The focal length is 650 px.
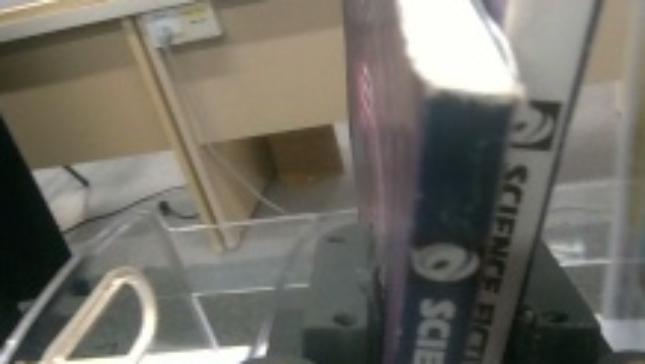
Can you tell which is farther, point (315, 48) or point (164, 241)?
point (315, 48)

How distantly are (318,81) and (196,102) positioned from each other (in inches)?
12.27

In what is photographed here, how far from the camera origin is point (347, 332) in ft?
0.248

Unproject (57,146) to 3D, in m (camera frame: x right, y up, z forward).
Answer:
(-0.684, 0.089, 1.732)

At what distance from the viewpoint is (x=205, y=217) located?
5.724 feet

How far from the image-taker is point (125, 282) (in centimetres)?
28.3

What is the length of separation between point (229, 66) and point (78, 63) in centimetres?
36.8

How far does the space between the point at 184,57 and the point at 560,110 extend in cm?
154.3

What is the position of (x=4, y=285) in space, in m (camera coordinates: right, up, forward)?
(-0.724, -0.240, 1.505)

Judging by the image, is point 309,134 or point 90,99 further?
point 309,134

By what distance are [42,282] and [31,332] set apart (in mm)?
1407

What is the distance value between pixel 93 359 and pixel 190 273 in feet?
0.607

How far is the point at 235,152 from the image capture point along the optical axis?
71.18 inches

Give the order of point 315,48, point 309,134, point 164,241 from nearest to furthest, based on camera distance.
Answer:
point 164,241, point 315,48, point 309,134

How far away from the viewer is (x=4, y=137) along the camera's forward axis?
1.358 metres

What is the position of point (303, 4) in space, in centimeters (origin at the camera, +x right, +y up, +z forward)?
(-3.7, 37.7, 141.3)

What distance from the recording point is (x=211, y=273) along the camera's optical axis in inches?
12.71

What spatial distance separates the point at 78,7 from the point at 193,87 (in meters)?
0.298

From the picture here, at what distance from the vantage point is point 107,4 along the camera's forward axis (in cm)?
148.8

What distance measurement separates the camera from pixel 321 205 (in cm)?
183.5

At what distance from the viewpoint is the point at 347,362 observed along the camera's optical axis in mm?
76

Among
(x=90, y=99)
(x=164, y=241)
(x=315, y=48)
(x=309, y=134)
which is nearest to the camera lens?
(x=164, y=241)
